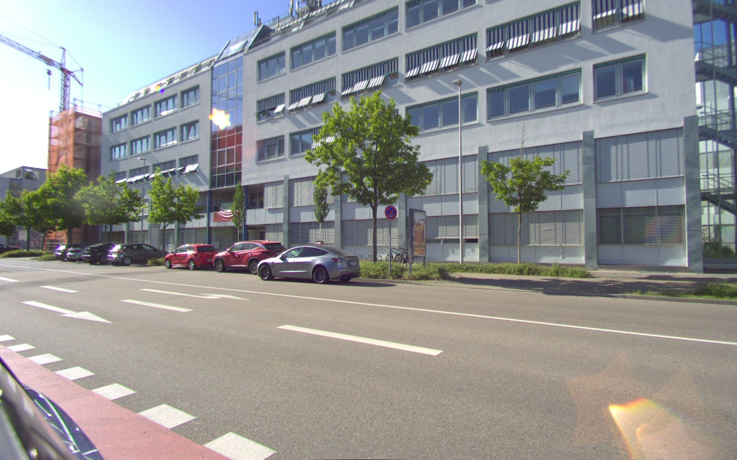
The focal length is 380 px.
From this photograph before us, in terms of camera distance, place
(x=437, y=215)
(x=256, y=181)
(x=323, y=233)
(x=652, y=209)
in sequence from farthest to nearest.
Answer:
(x=256, y=181) > (x=323, y=233) > (x=437, y=215) > (x=652, y=209)

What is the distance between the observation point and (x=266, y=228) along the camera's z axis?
122 feet

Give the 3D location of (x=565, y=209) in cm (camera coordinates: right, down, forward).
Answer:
(1064, -99, 2014)

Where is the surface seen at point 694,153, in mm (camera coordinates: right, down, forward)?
(14886, -3282, 17181)

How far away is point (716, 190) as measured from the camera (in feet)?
66.0

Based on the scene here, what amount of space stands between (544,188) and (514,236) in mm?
4827

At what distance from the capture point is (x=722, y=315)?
8091 mm

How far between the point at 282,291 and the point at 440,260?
14.3m

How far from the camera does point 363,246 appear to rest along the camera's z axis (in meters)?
27.4

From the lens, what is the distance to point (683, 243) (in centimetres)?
1757

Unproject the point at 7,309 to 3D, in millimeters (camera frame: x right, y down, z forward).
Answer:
(-8296, 1840, 8934)

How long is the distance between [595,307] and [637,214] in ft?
41.1

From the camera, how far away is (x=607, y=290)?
1233cm

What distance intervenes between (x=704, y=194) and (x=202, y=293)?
20868 mm

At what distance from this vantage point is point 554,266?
66.3 feet

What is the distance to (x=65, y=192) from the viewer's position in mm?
33955

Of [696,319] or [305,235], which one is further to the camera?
[305,235]

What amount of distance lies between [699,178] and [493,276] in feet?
33.4

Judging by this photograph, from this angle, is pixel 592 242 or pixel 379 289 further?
pixel 592 242

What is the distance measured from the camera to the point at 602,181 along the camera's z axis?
757 inches

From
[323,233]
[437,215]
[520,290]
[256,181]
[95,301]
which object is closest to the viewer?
[95,301]

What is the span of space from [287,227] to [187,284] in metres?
17.0
